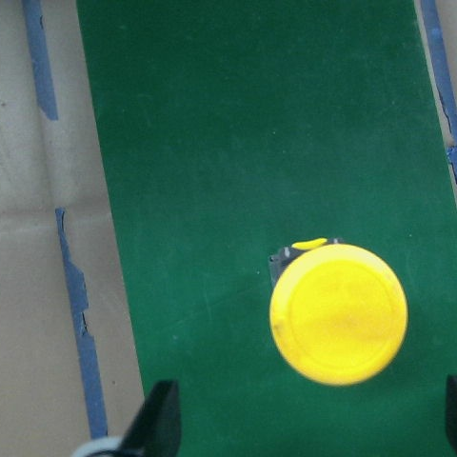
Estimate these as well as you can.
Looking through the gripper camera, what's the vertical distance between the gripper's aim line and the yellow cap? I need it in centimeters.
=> 2.8 up
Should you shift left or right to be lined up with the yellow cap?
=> right
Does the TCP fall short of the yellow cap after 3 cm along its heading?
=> no
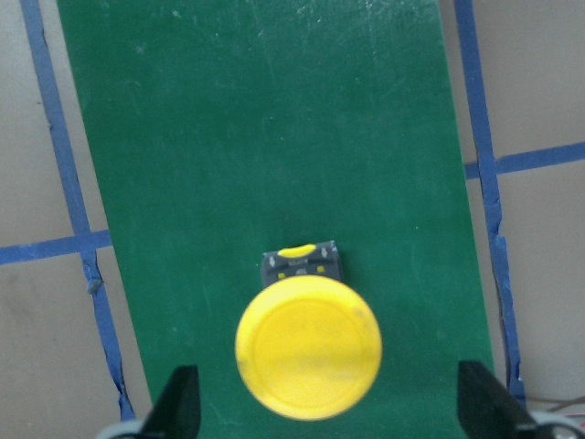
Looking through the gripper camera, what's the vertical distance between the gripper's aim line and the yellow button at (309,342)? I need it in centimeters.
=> 1.8 up
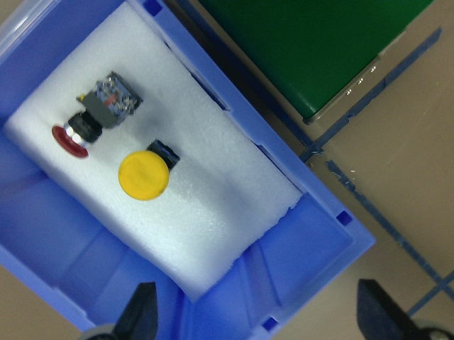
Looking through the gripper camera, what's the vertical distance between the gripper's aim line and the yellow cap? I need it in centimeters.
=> 4.6 up
